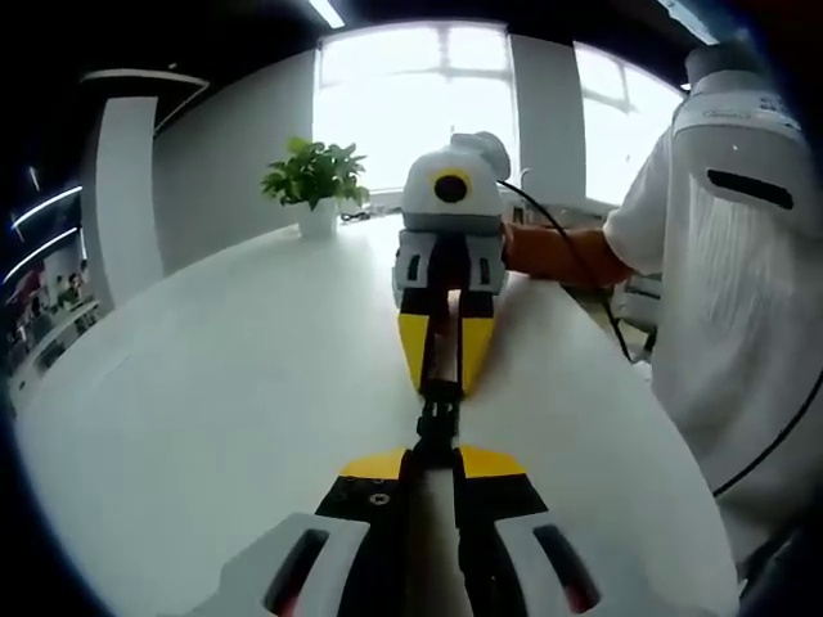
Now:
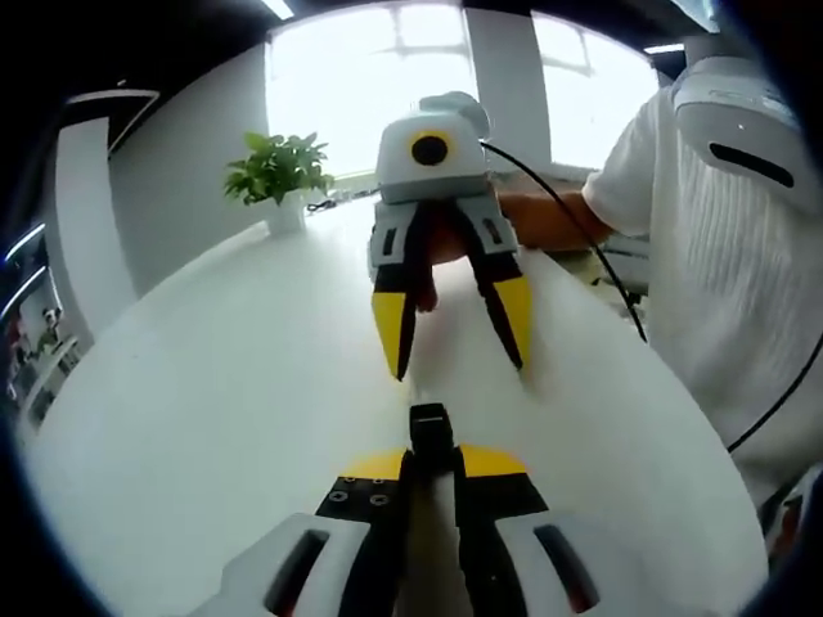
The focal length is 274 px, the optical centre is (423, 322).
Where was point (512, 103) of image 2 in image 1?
[550, 135]
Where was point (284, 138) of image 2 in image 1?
[325, 146]
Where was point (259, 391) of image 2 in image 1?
[268, 374]
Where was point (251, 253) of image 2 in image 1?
[281, 252]
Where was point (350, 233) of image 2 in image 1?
[379, 247]
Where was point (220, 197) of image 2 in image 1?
[257, 193]
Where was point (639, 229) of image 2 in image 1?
[654, 268]
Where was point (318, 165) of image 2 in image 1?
[354, 176]
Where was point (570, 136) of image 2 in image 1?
[604, 173]
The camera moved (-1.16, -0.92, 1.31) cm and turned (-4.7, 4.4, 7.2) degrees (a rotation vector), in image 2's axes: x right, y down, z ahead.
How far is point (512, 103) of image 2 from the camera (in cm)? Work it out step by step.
In image 1: (550, 135)
Lens distortion: too large to triangulate
Estimated depth: about 163.6 cm
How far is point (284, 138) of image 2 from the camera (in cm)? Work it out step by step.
In image 1: (325, 146)
Lens distortion: too large to triangulate
Estimated depth: about 67.1 cm
